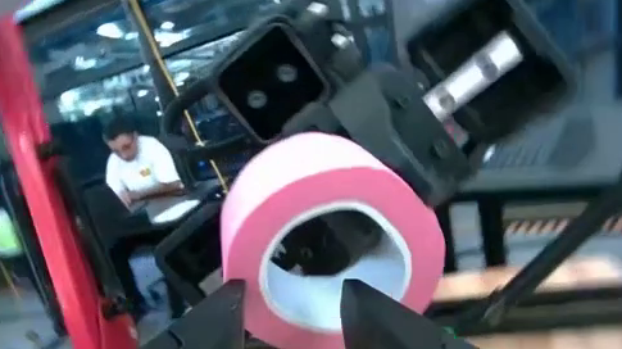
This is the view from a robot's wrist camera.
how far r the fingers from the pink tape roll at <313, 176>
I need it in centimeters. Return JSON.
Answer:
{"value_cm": 3.2}
